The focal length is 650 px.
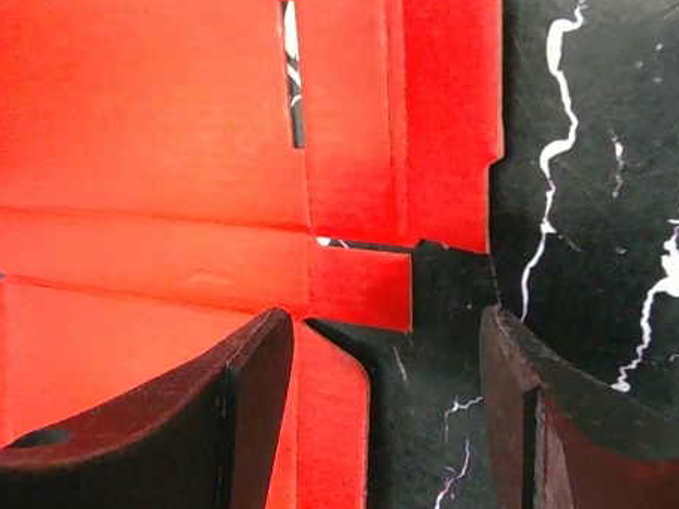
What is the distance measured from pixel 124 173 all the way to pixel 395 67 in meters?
0.091

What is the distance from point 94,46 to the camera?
184 millimetres

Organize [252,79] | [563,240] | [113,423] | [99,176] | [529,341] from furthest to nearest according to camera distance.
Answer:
[99,176] > [252,79] > [563,240] > [529,341] > [113,423]

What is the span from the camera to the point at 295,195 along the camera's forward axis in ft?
0.548

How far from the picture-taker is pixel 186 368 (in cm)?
10.9

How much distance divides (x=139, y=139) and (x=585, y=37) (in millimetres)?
122

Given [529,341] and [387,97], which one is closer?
[529,341]

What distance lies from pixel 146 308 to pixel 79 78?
6.9 cm

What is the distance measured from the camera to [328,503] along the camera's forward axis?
0.178m

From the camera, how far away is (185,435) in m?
0.083

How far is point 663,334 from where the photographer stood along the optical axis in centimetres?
13.1

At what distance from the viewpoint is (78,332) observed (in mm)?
218

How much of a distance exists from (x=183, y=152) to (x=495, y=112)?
3.44 inches

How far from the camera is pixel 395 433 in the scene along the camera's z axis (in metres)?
0.177

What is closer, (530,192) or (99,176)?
(530,192)

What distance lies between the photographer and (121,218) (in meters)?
0.200

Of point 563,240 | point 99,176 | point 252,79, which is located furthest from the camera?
point 99,176

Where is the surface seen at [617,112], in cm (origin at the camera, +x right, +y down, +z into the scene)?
(5.5, -2.8, 12.2)

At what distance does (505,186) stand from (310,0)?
0.202 ft

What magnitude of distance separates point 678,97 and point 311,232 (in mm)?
92

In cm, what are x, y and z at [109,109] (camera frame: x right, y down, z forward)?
(-6.3, -4.1, 18.8)

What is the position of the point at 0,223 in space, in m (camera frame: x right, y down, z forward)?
(-0.110, -0.010, 0.225)

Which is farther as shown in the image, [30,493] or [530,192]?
[530,192]
